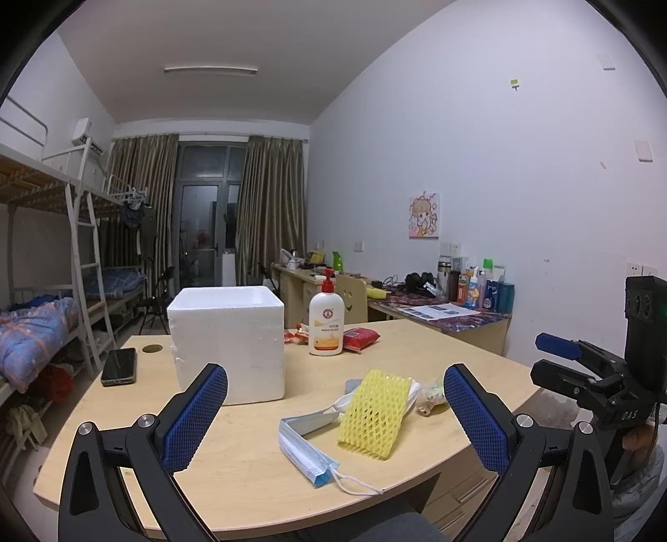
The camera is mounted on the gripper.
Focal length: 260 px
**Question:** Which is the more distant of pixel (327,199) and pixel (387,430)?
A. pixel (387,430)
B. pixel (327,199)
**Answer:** B

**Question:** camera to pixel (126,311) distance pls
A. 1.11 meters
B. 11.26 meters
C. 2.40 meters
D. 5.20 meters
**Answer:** C

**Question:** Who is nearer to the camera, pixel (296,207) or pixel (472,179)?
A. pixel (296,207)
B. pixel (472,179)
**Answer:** B

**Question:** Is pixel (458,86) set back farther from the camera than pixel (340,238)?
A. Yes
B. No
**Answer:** B

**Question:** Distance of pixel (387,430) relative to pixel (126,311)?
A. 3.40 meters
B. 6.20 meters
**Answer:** A

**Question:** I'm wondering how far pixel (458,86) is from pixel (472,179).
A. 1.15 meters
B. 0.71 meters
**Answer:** B

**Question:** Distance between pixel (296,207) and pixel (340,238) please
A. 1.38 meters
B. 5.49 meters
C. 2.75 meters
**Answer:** A

